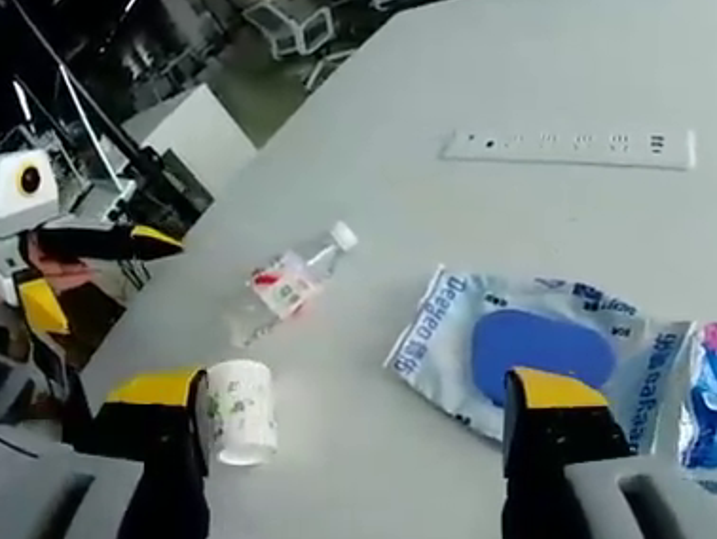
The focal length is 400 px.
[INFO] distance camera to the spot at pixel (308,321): 41.8 cm.
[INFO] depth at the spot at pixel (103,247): 29.4 cm.
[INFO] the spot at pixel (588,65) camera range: 42.3 cm.
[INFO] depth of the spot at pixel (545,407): 8.6 cm.
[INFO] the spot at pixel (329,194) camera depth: 54.8 cm.
